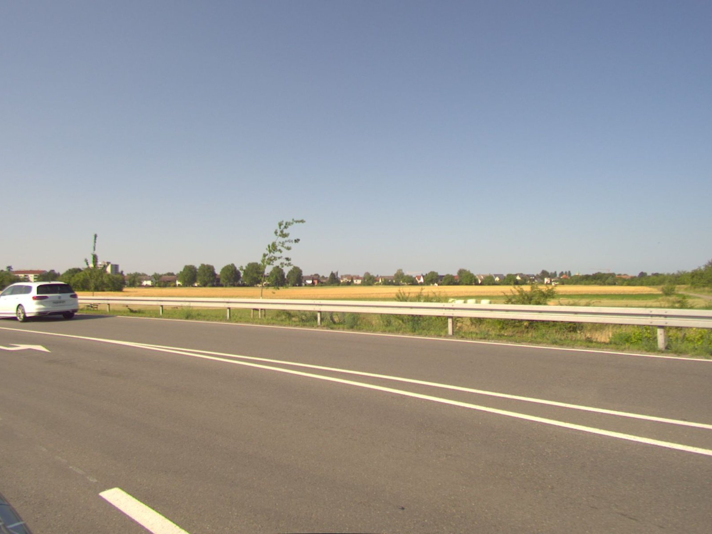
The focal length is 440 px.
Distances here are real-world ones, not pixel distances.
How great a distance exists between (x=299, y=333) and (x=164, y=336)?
3.49 m

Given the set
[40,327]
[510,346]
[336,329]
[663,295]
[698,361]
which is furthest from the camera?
[663,295]

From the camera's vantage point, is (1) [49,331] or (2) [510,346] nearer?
(2) [510,346]

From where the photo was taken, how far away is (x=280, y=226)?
2025 cm

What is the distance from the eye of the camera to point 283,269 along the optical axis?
20572 millimetres

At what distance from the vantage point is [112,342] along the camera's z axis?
1034 centimetres

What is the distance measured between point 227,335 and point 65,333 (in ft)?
16.8

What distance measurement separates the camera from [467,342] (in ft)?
31.3

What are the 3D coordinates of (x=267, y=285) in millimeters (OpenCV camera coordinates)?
(-4195, 832, 20842)

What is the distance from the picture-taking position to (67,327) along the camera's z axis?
14294 millimetres

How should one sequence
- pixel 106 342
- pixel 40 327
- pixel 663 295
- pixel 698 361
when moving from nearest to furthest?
pixel 698 361 < pixel 106 342 < pixel 40 327 < pixel 663 295

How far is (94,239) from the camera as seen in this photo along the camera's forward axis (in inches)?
1091

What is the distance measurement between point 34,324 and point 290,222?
417 inches

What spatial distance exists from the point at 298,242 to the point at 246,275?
2.87 m

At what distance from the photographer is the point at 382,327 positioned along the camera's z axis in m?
12.7

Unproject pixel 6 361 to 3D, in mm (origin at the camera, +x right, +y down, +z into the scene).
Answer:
(-6635, 1731, 8070)

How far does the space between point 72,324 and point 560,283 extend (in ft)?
75.6

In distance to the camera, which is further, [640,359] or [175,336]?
[175,336]

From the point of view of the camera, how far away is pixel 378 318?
13.0 m

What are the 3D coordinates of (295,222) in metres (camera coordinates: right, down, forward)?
(-2.79, -1.98, 20.30)

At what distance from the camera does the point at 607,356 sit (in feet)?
25.5

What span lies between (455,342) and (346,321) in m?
4.24

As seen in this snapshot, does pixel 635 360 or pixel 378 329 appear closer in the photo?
pixel 635 360
